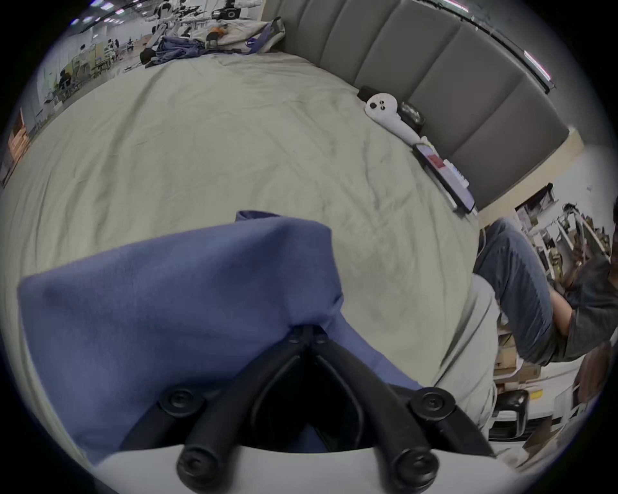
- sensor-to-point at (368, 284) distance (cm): 13.6
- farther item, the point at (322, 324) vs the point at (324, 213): point at (324, 213)
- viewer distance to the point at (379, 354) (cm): 11.3
